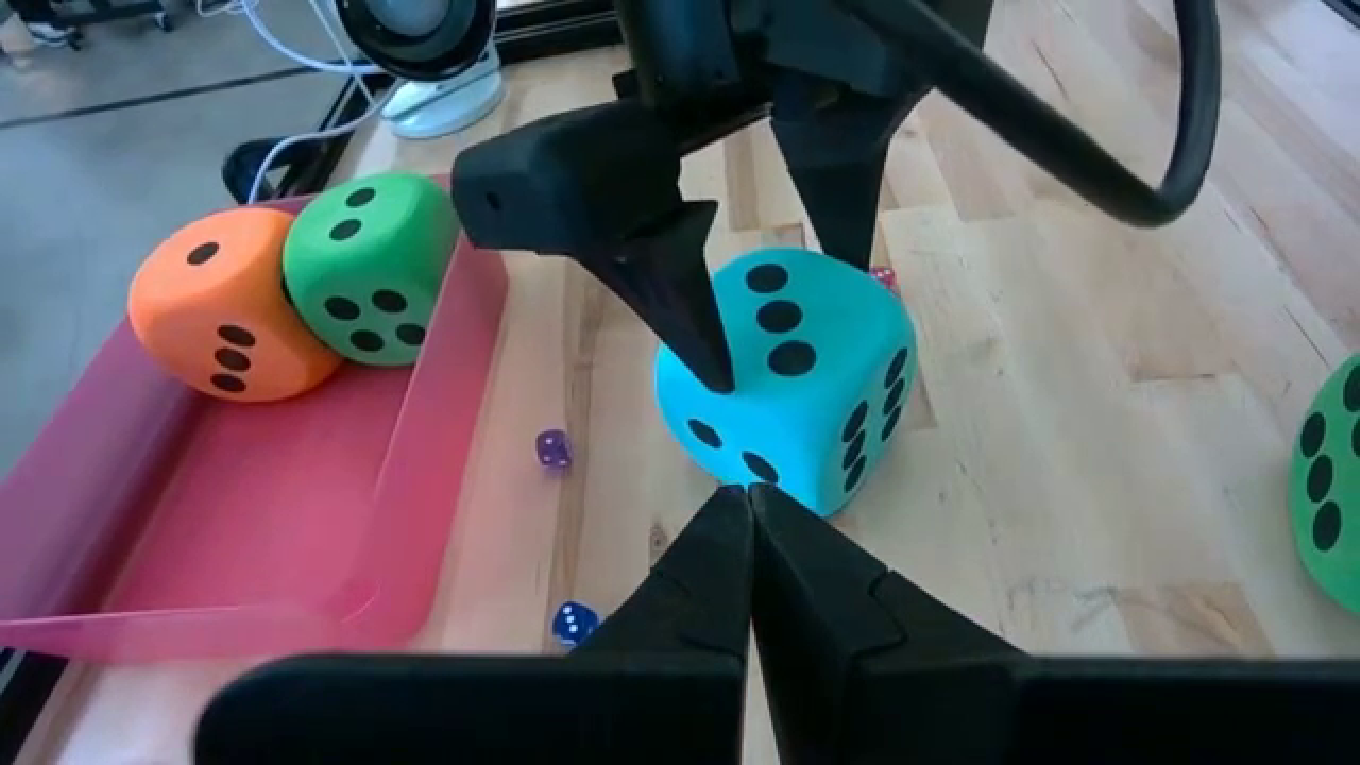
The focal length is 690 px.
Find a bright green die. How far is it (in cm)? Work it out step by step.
Location: (375, 230)
Opposite edges: (336, 350), (393, 172)
Size in pixels = sqrt((393 - 336)**2 + (350 - 172)**2) = 187 px
Real size ~ 10.0 cm
Distance = focal length * real size / size in pixels = 690 * 10.0 / 187 = 36.9 cm
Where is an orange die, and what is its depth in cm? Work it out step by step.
Location: (219, 328)
Opposite edges: (195, 222), (255, 399)
Size in pixels = sqrt((255 - 195)**2 + (399 - 222)**2) = 187 px
Real size ~ 9.9 cm
Distance = focal length * real size / size in pixels = 690 * 9.9 / 187 = 36.5 cm
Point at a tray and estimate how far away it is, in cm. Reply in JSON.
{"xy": [224, 530], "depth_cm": 34.2}
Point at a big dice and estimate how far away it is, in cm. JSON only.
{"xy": [795, 432], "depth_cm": 23.2}
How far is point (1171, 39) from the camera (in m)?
0.457
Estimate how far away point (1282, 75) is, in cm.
41.3
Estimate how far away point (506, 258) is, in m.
0.437
